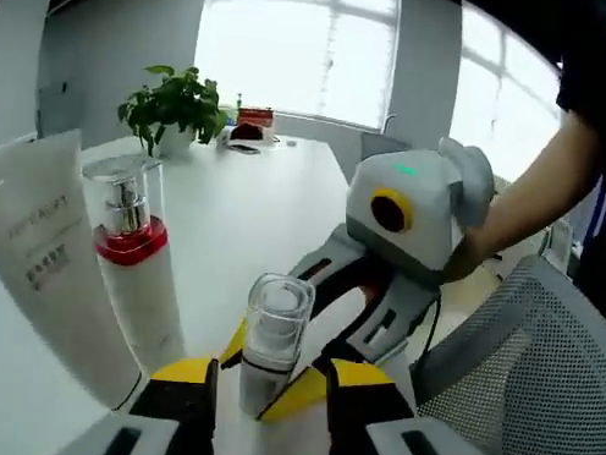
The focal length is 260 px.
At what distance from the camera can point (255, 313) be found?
0.108 metres

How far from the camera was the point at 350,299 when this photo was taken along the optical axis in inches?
12.04

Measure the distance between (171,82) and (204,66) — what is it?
66.20 inches

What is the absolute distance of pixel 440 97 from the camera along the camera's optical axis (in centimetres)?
196.8

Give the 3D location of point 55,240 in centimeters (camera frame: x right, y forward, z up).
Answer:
(-9.5, 6.6, -0.3)

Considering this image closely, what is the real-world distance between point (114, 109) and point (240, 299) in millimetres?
2848

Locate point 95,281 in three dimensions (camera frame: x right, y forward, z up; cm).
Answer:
(-9.8, 9.2, -2.5)

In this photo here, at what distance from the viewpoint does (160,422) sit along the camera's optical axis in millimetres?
45

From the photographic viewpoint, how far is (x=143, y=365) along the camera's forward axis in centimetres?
14.4

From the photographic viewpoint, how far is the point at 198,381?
76 mm

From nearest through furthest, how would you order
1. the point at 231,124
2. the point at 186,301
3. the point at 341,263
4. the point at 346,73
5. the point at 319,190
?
the point at 341,263, the point at 186,301, the point at 319,190, the point at 231,124, the point at 346,73

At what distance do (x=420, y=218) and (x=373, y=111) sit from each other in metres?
2.361

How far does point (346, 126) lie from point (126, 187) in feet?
7.641

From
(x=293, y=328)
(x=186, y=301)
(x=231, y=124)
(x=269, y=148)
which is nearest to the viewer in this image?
(x=293, y=328)

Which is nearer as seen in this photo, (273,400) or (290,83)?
(273,400)

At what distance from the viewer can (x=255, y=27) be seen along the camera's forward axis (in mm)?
1799

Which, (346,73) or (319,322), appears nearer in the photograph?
(319,322)

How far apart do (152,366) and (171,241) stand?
0.756 feet

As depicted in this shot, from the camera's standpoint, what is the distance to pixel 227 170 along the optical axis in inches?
28.41

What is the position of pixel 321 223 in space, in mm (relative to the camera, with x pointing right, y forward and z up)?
(36, 491, 8)

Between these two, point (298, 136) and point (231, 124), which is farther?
point (298, 136)

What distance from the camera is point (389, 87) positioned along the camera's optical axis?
1.997 metres

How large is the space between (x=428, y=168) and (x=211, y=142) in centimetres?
110.1
